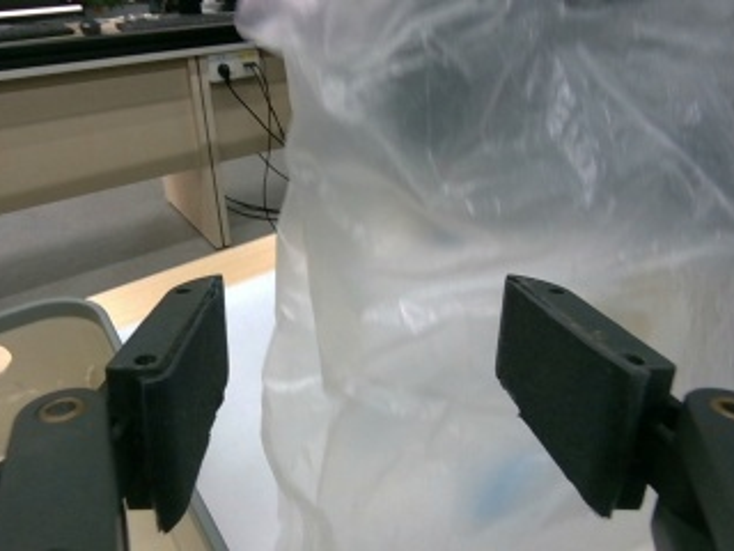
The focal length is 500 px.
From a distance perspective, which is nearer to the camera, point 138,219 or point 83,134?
point 83,134

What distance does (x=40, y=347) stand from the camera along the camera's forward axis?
0.276 meters

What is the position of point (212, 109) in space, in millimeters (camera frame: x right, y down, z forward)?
(-505, -542, 1582)

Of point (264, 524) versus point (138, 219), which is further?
point (138, 219)

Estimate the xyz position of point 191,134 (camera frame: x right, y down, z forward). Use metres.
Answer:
(-0.575, -0.462, 1.584)

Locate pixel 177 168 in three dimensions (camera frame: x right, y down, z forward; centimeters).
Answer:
(-63.2, -35.6, 161.2)

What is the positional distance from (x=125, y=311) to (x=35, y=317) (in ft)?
0.523

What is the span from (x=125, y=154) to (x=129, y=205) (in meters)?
0.796

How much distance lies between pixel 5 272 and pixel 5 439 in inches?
71.61

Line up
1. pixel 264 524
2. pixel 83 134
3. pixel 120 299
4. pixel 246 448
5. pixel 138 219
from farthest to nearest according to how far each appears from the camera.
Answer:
pixel 138 219 > pixel 83 134 > pixel 120 299 > pixel 246 448 > pixel 264 524

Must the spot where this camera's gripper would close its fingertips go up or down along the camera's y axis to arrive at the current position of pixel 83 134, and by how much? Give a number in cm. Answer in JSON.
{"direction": "up", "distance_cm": 41.8}

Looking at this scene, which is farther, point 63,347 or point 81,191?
point 81,191

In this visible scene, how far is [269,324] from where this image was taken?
15.72 inches

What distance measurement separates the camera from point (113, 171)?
1479 mm

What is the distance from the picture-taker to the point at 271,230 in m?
1.979

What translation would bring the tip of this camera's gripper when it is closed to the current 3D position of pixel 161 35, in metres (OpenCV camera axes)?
(-0.418, -0.497, 0.863)

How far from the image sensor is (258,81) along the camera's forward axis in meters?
1.615

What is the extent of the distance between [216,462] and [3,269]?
6.278ft

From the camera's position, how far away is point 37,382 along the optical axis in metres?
0.283

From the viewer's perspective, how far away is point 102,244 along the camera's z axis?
75.38 inches

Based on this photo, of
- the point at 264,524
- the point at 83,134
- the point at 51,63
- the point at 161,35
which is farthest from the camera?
the point at 83,134

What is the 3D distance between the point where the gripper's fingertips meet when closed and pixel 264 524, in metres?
0.199

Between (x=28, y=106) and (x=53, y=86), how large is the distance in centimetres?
8.7

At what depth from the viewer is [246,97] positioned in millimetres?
1620

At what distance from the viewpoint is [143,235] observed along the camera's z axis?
198.6 centimetres

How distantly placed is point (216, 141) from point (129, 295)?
130.9cm
